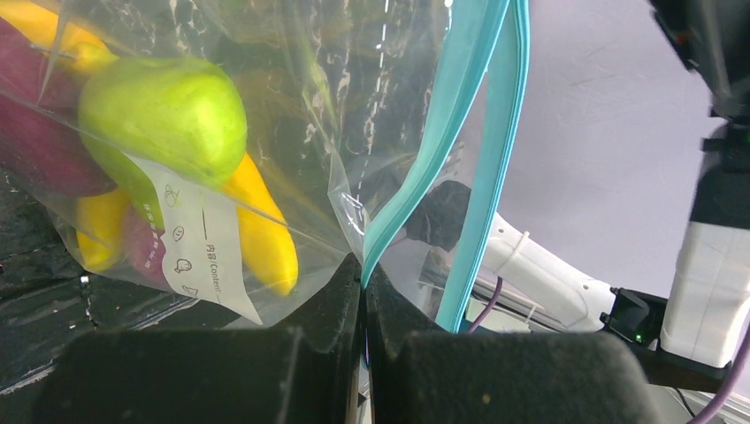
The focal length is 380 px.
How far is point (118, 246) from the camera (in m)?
0.236
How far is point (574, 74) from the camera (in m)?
0.636
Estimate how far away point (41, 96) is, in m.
0.199
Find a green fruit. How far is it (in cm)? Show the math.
Pixel: (160, 106)
Endpoints: (87, 146), (240, 101)
Apparent span = sqrt((240 - 87)**2 + (146 - 101)**2) = 159 px
Actual span ~ 8.3 cm
Distance from the camera = focal length * actual span / apparent span = 380 * 8.3 / 159 = 19.8 cm
